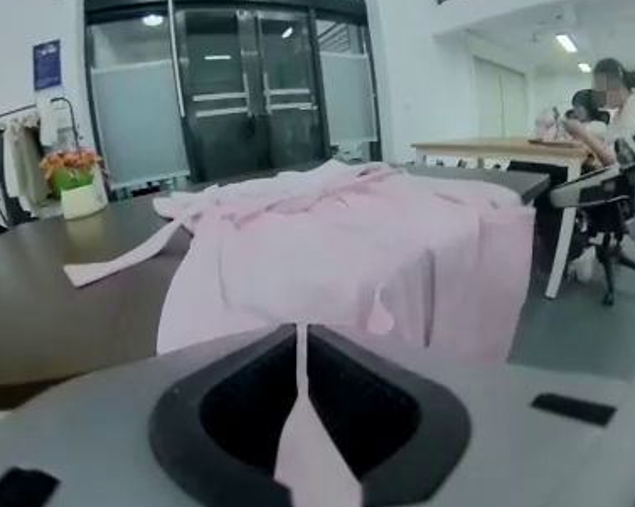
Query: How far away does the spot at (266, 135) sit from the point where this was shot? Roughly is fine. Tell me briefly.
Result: Close to 2.6 m.
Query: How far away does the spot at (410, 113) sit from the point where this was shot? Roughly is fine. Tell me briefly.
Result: Close to 3.1 m.
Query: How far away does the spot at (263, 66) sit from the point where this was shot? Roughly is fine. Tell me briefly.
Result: Close to 2.3 m.
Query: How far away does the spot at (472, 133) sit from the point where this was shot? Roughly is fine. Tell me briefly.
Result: Close to 4.0 m.
